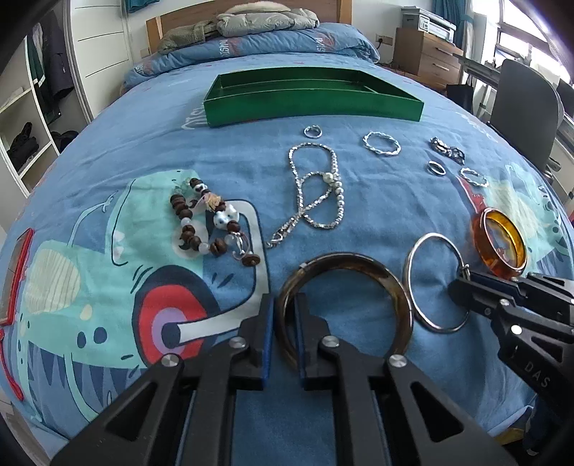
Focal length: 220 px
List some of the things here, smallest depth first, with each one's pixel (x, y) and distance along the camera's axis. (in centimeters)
1. silver ring: [419, 315]; 10.4 cm
2. brown beaded bracelet: [226, 218]; 14.1 cm
3. silver bead necklace: [332, 178]; 16.1 cm
4. silver ring: [433, 166]; 17.7 cm
5. silver ring: [456, 154]; 19.3 cm
6. silver ring: [440, 147]; 20.0 cm
7. green tray: [235, 97]; 20.1 cm
8. silver ring: [313, 131]; 21.0 cm

